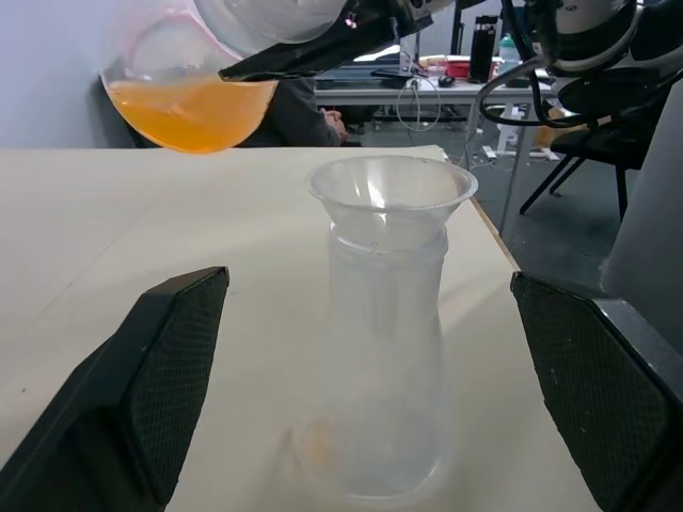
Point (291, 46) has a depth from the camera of 7 inches.
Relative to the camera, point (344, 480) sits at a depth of 7 inches.
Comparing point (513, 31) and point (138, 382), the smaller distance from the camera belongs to point (138, 382).
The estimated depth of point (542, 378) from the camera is 3 inches.
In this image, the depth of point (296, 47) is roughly 7 inches.
